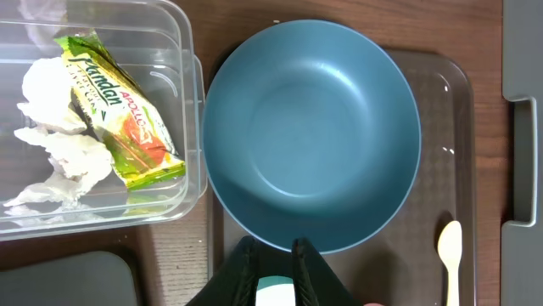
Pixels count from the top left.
Q1. Which horizontal direction in the frame should the gripper slide to get away from the dark blue plate at (311, 136)?
A1. Left.

Q2. For the dark brown tray at (389, 270), the stationary target, which direction must the green-yellow-orange snack wrapper be moved horizontally in the image?
A2. Right.

Q3. Left or right: which lateral move takes the gripper away from the white tissue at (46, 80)?
A3. Right.

